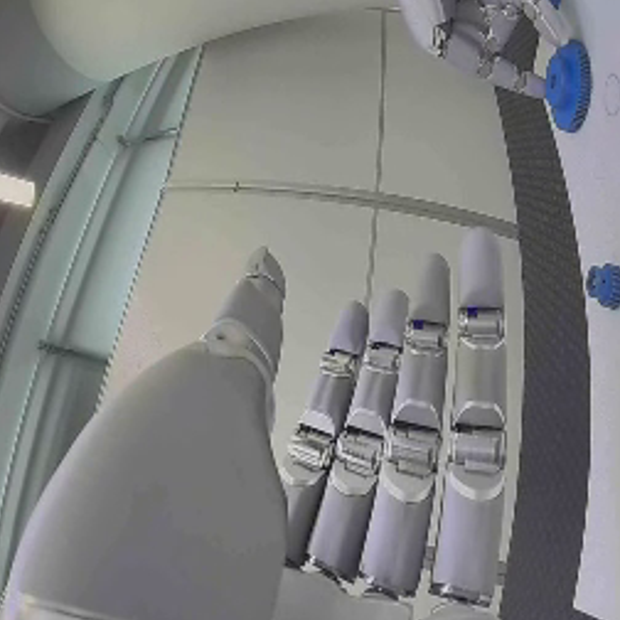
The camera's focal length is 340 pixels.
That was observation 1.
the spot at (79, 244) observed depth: 1646 millimetres
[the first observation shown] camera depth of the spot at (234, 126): 1124 millimetres
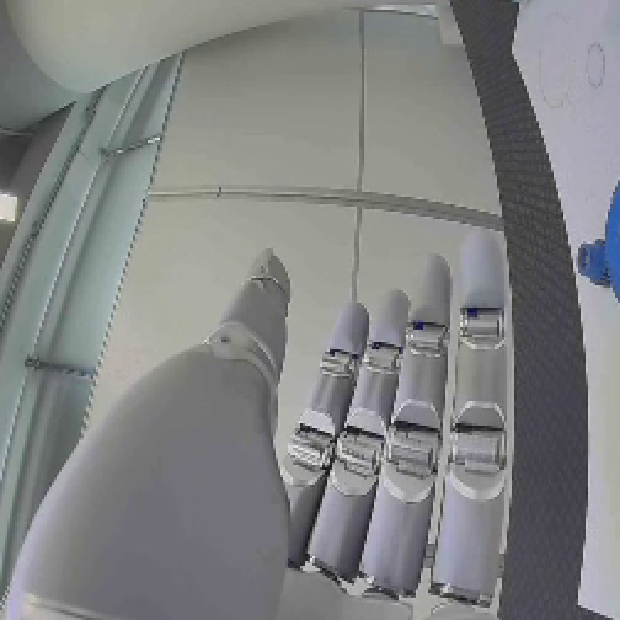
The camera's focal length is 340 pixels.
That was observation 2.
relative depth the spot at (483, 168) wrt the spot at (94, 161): -829 millimetres
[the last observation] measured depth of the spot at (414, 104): 1005 millimetres
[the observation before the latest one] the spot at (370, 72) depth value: 1073 millimetres
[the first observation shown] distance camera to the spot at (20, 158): 1227 millimetres
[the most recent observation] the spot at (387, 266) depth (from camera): 895 millimetres
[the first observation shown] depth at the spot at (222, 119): 1147 millimetres
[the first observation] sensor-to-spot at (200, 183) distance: 1089 millimetres
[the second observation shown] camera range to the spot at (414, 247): 899 millimetres
